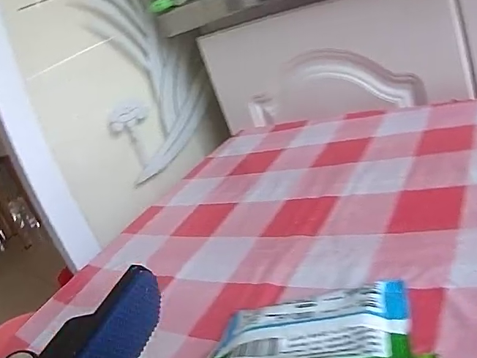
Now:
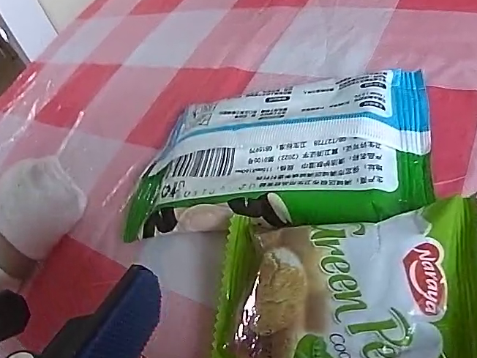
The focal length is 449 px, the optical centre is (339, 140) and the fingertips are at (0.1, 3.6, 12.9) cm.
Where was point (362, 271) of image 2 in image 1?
out of view
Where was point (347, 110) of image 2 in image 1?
[353, 310]
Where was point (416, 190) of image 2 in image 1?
[400, 354]
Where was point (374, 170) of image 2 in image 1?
[373, 345]
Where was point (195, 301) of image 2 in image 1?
out of view
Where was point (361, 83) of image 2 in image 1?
[361, 292]
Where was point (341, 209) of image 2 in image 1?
out of view
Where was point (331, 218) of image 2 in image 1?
out of view
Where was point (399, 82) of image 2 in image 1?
[388, 289]
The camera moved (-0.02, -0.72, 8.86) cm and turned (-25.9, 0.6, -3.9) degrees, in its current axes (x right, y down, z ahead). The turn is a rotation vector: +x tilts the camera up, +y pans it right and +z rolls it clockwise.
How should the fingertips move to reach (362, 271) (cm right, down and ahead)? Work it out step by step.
Match in image 1: out of view, so can't triangulate
Depth by eye ≈ 11.5 cm
Right of the camera = (x - centre x) · depth / focal length = (362 - 339) · 11.5 / 449 = 0.6 cm
Down from the camera = (y - centre y) · depth / focal length = (271 - 140) · 11.5 / 449 = 3.4 cm
Offset = (right, down, depth) - fingertips = (0.6, 3.4, 11.5) - (0.1, 3.6, 12.9) = (0.5, -0.2, -1.4) cm
Between the fingers? yes
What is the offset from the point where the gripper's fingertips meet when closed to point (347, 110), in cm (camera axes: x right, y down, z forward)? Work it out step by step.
Match in image 1: (353, 310)
Lens distortion: too large to triangulate
Depth by eye ≈ 16.5 cm
Right of the camera = (x - centre x) · depth / focal length = (347 - 339) · 16.5 / 449 = 0.3 cm
Down from the camera = (y - centre y) · depth / focal length = (110 - 140) · 16.5 / 449 = -1.1 cm
Offset = (right, down, depth) - fingertips = (0.3, -1.1, 16.5) - (0.1, 3.6, 12.9) = (0.2, -4.7, 3.6) cm
Between the fingers? no
